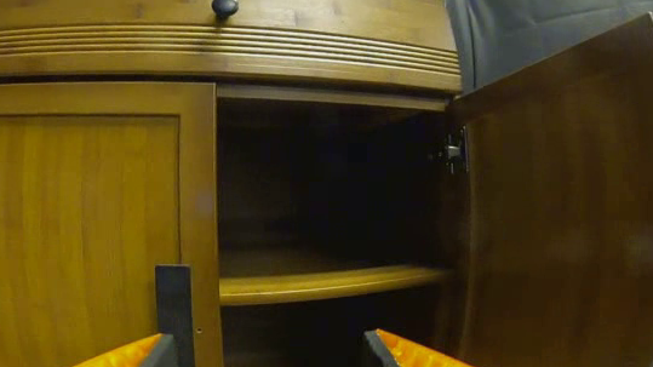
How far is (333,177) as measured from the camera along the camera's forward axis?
73.3 centimetres

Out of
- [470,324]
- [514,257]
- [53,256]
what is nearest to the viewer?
[53,256]

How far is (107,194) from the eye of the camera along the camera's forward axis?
1.003 feet

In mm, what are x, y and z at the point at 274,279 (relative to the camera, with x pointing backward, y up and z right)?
(-399, -116, -53)

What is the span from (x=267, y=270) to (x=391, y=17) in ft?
1.215

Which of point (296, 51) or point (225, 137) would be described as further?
point (225, 137)

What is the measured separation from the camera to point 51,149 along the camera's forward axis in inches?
11.20

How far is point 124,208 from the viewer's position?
1.021 ft

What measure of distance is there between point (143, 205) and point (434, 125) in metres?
0.355

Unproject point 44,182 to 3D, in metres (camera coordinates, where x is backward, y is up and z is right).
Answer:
(-0.282, -0.003, -0.252)

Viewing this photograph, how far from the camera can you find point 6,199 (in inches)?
10.45

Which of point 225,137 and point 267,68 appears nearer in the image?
point 267,68

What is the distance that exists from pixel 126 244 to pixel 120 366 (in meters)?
0.228

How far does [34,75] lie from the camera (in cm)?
27.5

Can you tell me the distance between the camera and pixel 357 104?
16.25 inches

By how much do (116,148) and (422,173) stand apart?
36.9 centimetres

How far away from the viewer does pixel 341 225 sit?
72.9 cm
